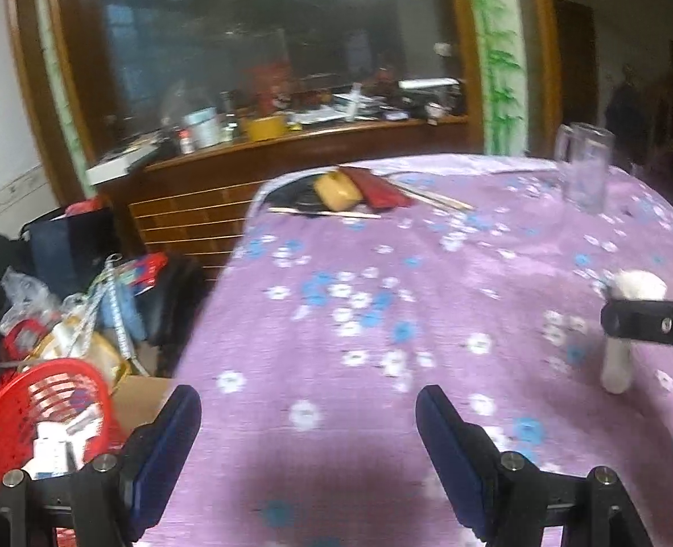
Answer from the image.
[INFO] distance from camera to the surface at (286, 508): 191 millimeters
[INFO] yellow block position in the image: (338, 190)
[INFO] distance camera to the surface at (514, 38): 808 millimeters
[INFO] can see the wooden counter: Yes
